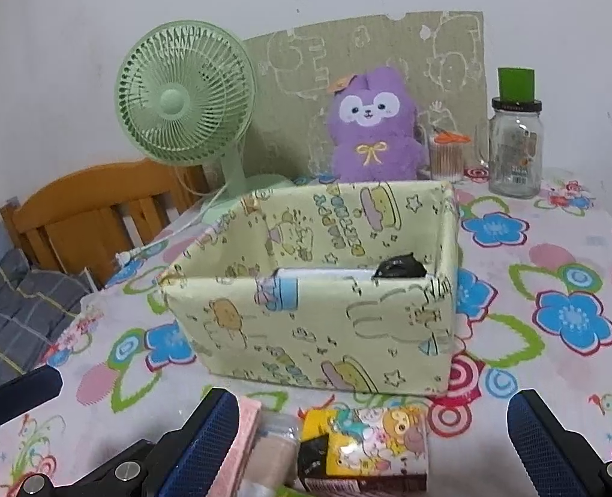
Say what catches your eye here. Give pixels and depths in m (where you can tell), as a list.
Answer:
- pink pack (237, 452)
- small toothpick holder (447, 155): 0.519 m
- yellow-green cartoon-print box (327, 314): 0.202 m
- yellow cartoon pack (369, 449): 0.178 m
- purple plush (372, 125): 0.503 m

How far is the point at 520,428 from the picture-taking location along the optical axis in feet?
0.284

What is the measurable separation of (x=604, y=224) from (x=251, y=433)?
460 mm

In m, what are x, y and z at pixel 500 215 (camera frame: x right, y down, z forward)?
(0.243, -0.048, 0.420)

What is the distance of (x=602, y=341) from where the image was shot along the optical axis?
0.699ft

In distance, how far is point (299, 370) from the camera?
23.9 centimetres

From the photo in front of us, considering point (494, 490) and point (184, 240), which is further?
point (184, 240)

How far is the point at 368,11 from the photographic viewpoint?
0.512 m

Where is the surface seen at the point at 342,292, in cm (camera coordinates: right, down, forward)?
(1.9, 2.3, 19.2)

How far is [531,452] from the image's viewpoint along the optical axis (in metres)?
0.076

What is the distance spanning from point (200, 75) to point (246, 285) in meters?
0.344

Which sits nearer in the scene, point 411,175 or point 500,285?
point 500,285

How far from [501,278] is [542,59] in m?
0.419

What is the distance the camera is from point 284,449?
0.618 feet

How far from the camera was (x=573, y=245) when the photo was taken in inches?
12.98

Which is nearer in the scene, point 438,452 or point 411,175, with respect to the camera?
point 438,452

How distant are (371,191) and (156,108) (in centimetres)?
32.8

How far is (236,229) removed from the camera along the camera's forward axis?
33.1cm
